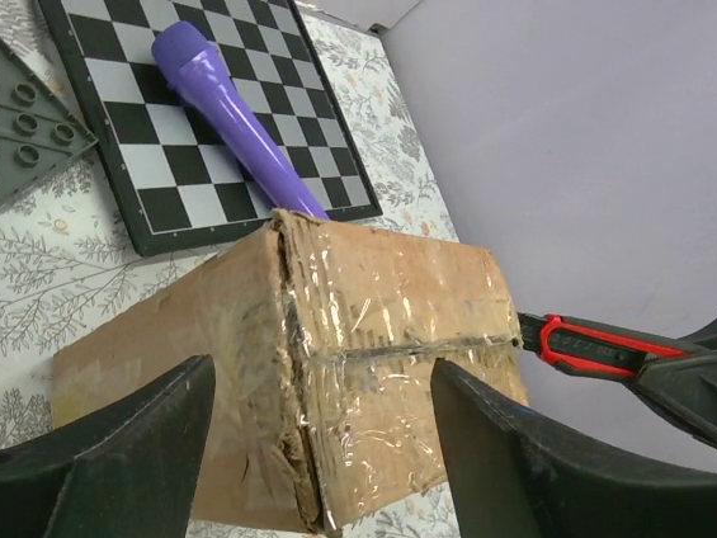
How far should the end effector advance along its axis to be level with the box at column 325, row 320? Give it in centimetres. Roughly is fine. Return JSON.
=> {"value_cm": 2}
